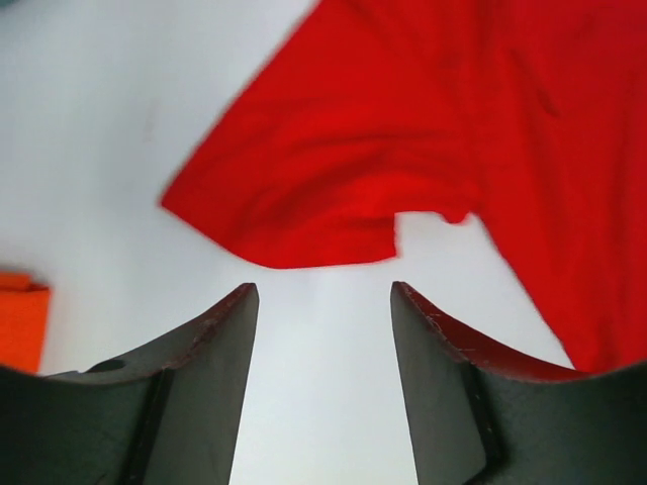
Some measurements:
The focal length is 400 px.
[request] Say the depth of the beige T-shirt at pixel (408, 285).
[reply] I can't see the beige T-shirt here.
[request] Need to know the nearer one: point (537, 104) or point (137, 88).
[reply] Pretty sure it's point (137, 88).
